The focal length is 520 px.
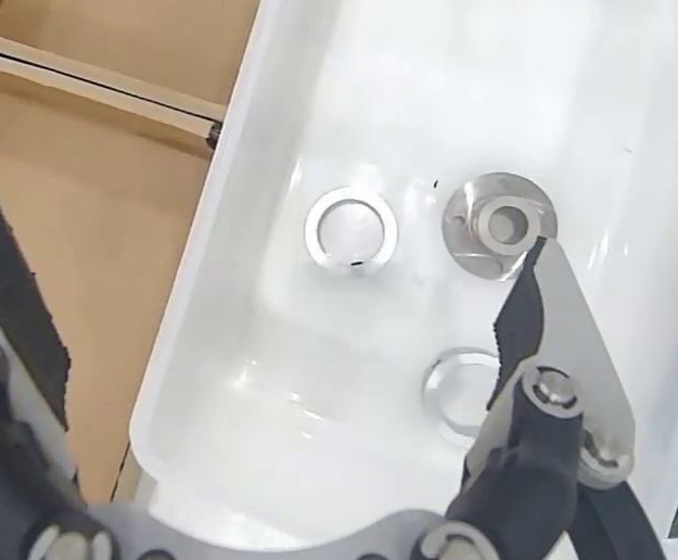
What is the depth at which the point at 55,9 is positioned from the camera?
0.966 ft

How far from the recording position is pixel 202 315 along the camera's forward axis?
0.789 ft

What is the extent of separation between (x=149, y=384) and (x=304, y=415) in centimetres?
11.2

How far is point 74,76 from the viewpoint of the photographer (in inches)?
9.13

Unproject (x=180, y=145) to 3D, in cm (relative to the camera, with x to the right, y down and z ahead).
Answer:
(-9.0, -7.6, 28.4)

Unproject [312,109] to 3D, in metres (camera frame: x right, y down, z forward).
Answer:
(-0.014, -0.097, 0.290)

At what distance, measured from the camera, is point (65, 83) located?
232 millimetres

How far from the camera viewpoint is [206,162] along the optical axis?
11.62 inches

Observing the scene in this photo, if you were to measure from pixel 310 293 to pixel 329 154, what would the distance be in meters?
0.08

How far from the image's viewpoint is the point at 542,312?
105 millimetres

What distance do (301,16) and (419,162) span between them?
101 millimetres

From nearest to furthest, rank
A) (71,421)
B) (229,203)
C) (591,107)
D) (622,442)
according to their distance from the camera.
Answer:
1. (622,442)
2. (229,203)
3. (591,107)
4. (71,421)

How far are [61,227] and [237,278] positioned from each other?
121 millimetres

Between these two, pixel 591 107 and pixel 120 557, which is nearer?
pixel 120 557

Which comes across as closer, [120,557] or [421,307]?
[120,557]

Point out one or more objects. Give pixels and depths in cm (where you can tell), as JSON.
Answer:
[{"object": "ring", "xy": [352, 229]}, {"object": "flanged hub", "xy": [495, 225], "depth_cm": 27.1}]

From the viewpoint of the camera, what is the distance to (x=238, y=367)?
30.2 centimetres

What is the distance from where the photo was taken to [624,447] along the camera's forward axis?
9.0 cm
